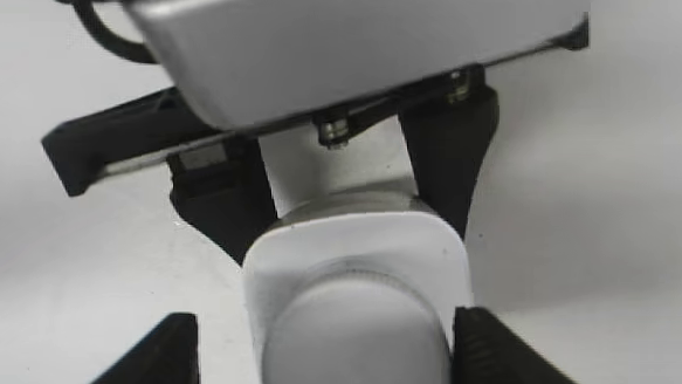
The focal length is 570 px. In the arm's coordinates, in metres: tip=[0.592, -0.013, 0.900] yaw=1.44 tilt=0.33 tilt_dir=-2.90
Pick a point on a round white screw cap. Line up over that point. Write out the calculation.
Round white screw cap: pixel (355, 367)
Spot straight below the gripper: (325, 354)
Error right in the picture ~ 0.006 m
Error up in the picture ~ -0.002 m
Picture right, in the arm's axes = (cos(yaw), sin(yaw)) = (cos(1.44), sin(1.44)) = (0.130, 0.991)
Picture up, in the arm's axes = (-sin(yaw), cos(yaw)) = (-0.991, 0.130)
Move = error right * picture right + error up * picture up = 0.006 * (0.130, 0.991) + (-0.002) * (-0.991, 0.130) = (0.003, 0.006) m
New position = tip + move = (0.592, -0.013) + (0.003, 0.006) = (0.595, -0.007) m
Distance to move = sqrt(0.003**2 + 0.006**2) = 0.007 m
Lined up before the move (within 0.02 m)? 0.007 < 0.02, so yes
